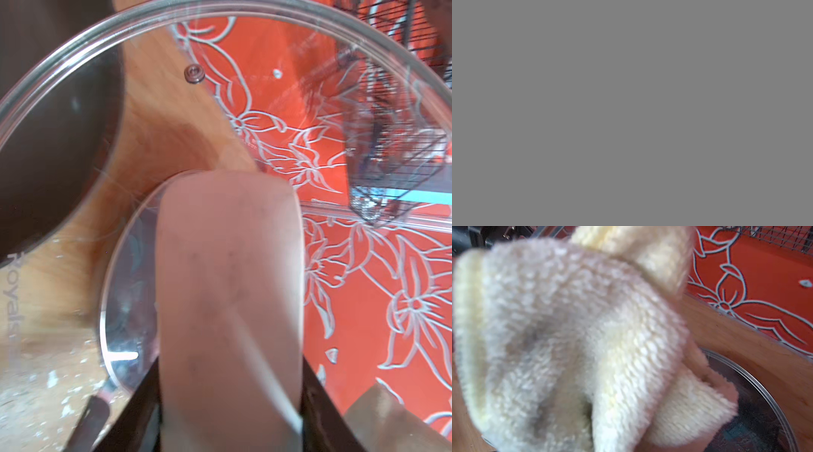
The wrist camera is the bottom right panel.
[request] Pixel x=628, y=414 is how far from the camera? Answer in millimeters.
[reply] 67
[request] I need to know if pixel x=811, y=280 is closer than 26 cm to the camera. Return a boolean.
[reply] false
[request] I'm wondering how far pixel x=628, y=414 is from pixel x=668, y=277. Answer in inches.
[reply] 1.6
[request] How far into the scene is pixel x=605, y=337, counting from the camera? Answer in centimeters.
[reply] 6.4
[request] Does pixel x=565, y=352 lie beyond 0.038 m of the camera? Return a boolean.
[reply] true
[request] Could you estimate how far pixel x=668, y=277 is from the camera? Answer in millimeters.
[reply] 66
